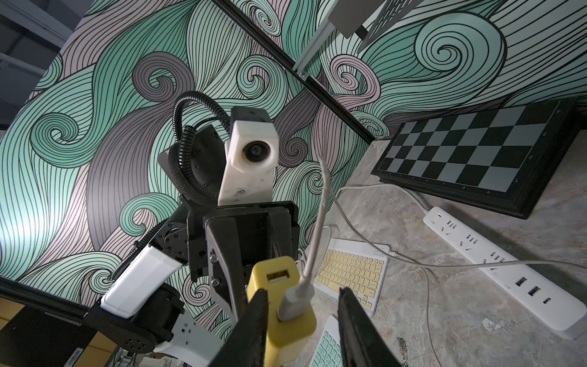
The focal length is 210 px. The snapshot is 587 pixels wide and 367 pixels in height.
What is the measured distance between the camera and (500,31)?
1.020ft

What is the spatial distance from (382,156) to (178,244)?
56.9 cm

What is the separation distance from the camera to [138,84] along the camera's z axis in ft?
2.08

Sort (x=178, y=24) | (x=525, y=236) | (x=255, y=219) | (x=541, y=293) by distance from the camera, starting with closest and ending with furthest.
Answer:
(x=255, y=219), (x=541, y=293), (x=525, y=236), (x=178, y=24)

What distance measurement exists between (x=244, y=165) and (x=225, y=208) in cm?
5.2

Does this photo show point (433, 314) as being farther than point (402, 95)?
No

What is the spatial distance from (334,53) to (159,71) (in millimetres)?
541

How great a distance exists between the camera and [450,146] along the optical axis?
446mm

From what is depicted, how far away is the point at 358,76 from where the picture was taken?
1.965ft

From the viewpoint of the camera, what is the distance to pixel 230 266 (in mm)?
144

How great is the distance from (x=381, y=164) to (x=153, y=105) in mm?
732

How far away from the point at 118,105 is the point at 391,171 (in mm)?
832

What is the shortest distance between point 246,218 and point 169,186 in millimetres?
648

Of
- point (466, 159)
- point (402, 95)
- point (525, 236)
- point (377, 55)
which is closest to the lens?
point (525, 236)

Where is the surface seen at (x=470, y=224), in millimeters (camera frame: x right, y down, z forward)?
(309, 72, 371)

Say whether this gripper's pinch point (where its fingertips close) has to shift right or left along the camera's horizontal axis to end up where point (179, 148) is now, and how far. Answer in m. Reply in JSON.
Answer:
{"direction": "left", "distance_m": 0.124}

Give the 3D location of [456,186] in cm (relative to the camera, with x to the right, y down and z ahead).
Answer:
(29.7, 0.9, 38.7)

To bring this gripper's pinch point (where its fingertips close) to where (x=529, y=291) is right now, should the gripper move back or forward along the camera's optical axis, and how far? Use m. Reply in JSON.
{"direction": "forward", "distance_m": 0.157}

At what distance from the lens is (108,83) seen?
61.5 centimetres

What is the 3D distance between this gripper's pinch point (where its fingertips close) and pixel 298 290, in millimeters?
4

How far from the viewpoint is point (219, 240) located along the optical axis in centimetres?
15.6

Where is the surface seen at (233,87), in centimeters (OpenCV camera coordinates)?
(-22.6, -30.0, 70.8)

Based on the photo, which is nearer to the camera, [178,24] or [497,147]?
[497,147]

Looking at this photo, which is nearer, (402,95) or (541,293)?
(541,293)

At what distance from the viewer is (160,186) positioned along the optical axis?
0.69m

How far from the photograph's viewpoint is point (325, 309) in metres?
0.56

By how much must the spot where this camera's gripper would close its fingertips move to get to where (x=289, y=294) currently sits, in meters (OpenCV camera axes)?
(-0.005, -0.001, 0.001)
